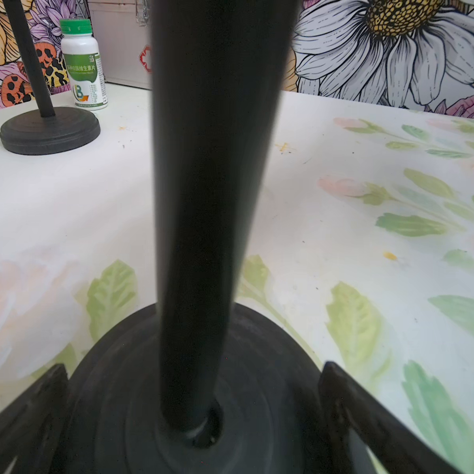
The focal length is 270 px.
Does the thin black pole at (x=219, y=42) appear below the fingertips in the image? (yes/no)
No.

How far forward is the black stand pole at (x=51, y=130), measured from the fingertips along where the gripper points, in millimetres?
That'd be 265 mm.

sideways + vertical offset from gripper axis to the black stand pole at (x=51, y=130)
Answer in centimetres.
You'd move 17.1 cm left and 4.4 cm up.

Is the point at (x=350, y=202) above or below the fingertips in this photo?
The point at (x=350, y=202) appears above the fingertips in the photo.

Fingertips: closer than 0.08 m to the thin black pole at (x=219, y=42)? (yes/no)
no

